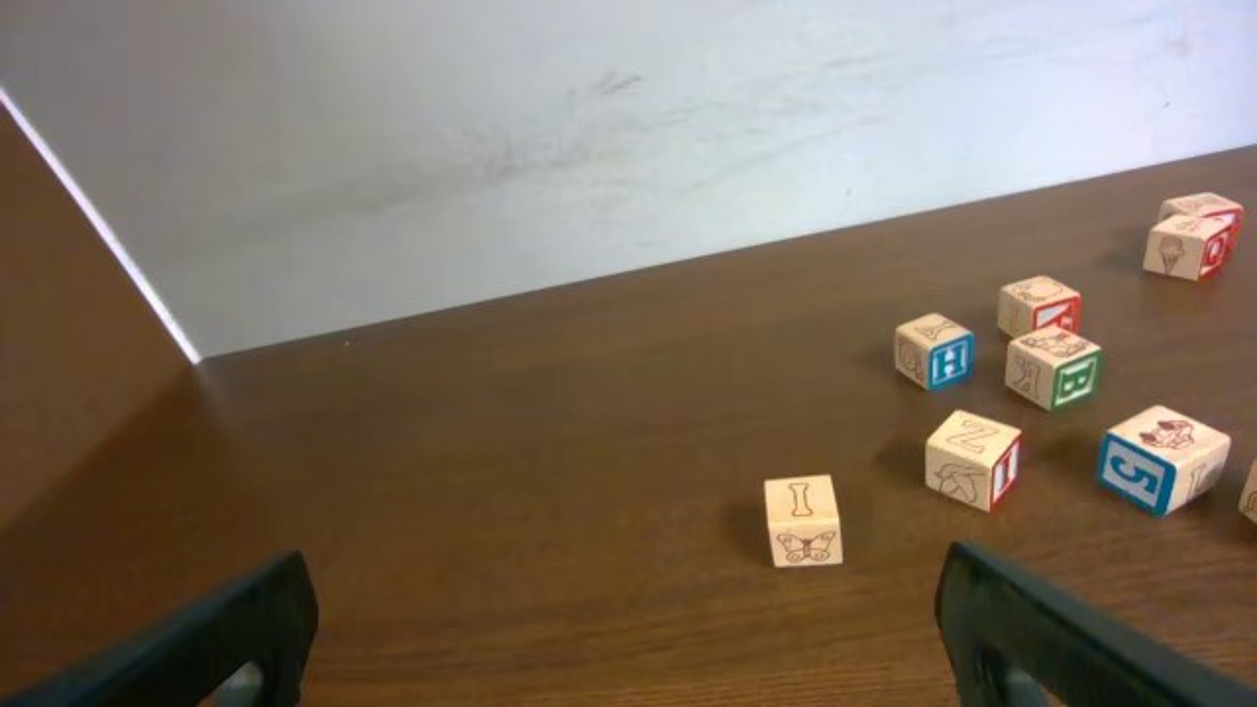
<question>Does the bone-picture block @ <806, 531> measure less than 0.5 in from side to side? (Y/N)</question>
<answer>N</answer>
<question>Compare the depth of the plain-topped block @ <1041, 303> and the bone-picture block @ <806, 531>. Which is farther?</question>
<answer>the plain-topped block</answer>
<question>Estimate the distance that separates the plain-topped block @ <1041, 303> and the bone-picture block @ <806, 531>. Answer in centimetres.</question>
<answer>about 22 cm</answer>
